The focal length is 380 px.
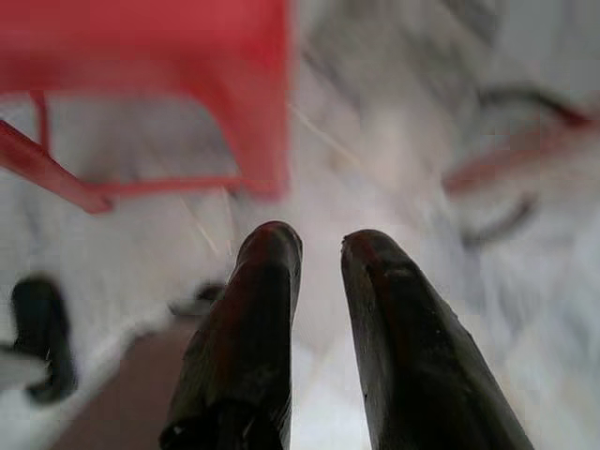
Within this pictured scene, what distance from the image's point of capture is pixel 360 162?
25.82 inches

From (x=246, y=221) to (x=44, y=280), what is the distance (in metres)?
0.325

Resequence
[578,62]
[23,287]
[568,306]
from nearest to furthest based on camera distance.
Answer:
[23,287]
[568,306]
[578,62]

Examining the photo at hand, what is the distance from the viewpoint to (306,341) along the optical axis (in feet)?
2.076

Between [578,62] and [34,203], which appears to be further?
[578,62]

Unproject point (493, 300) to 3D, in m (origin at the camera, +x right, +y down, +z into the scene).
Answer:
(0.359, 0.144, 0.677)

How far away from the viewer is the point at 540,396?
684 millimetres

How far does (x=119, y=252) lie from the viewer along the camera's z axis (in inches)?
24.09

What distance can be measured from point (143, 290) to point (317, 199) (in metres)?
0.320

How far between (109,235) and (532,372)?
2.556 ft

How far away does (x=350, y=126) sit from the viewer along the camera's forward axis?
65.8 centimetres

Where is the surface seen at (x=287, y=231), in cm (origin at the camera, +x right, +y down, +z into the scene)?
(-0.2, 0.3, 9.5)

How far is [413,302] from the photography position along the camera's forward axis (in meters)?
0.064

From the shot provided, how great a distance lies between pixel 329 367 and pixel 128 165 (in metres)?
0.471

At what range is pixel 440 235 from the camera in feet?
2.194

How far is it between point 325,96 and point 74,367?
0.605 m

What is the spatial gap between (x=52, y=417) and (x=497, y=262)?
30.83 inches

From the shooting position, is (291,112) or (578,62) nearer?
(291,112)

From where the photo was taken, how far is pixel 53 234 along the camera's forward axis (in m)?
0.605

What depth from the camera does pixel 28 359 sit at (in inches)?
22.39

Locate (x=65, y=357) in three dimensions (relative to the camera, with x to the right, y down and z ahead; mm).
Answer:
(-359, 214, 592)

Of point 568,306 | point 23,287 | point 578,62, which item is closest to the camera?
point 23,287
